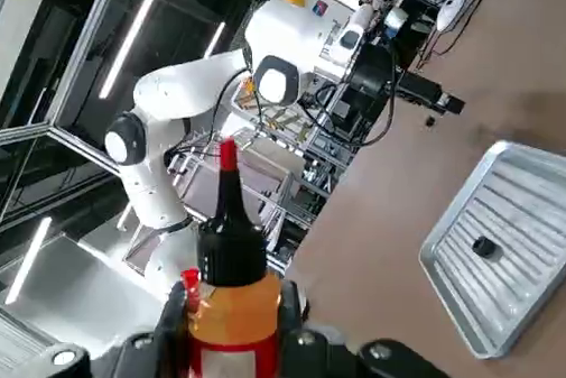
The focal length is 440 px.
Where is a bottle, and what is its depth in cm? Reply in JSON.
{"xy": [232, 323], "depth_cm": 12.1}
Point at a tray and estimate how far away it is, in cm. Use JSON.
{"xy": [538, 205], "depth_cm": 43.5}
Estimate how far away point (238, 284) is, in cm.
12.6
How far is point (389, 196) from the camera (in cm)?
94.4
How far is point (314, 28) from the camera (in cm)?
64.9
